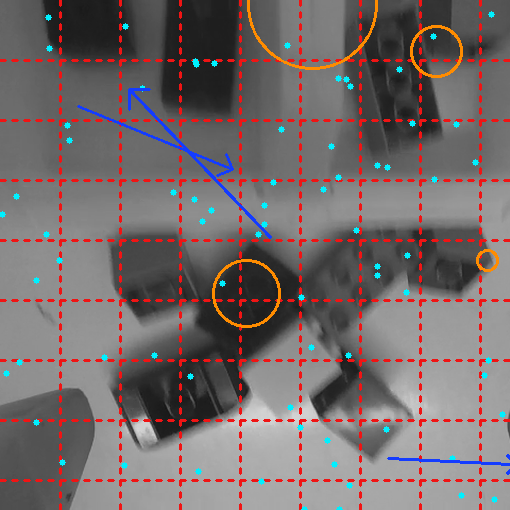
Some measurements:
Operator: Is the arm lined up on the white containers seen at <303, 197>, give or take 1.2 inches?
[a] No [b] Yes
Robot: b
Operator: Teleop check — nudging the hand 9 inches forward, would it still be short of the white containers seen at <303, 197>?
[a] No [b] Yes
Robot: a
